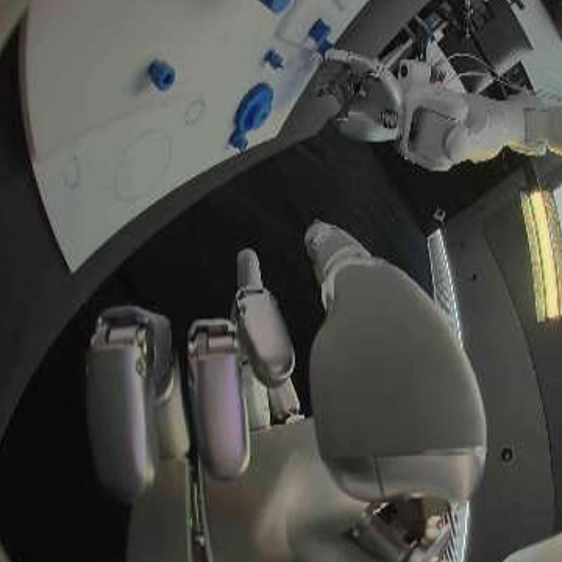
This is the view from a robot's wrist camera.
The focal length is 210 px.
I need to know which of the spot at column 180, row 153 and the spot at column 206, row 96 is farther from the camera.
A: the spot at column 180, row 153
B: the spot at column 206, row 96
A
I need to know which of the spot at column 161, row 127 and the spot at column 263, row 105 is farther from the camera.
A: the spot at column 263, row 105
B: the spot at column 161, row 127
A
how far apart the spot at column 253, row 80 and the spot at column 206, row 96
A: 11 centimeters
B: 7 centimeters
B
Where along the depth axis is the spot at column 166, row 163, counting from the camera?
A: 79 centimeters
B: 39 centimeters
C: 19 centimeters
C
What is the distance between the camera and the spot at column 253, row 80?
A: 29 centimeters
B: 21 centimeters
C: 41 centimeters
B
Say the depth of the spot at column 248, row 78.
A: 20 centimeters
B: 39 centimeters
A
